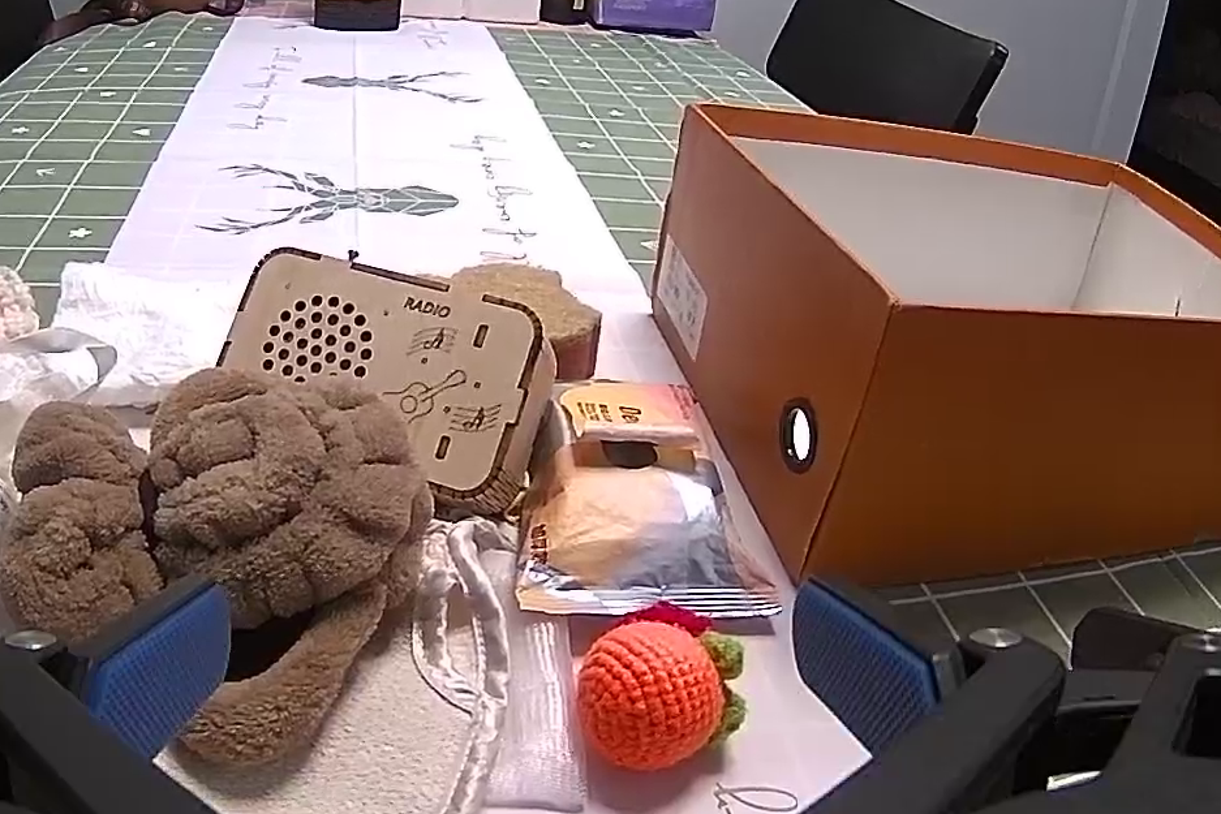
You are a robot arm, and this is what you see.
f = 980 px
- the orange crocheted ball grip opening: 4.1 cm.
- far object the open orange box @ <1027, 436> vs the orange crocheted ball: The open orange box.
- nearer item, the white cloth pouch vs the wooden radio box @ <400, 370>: The white cloth pouch.
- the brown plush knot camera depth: 25.0 cm.
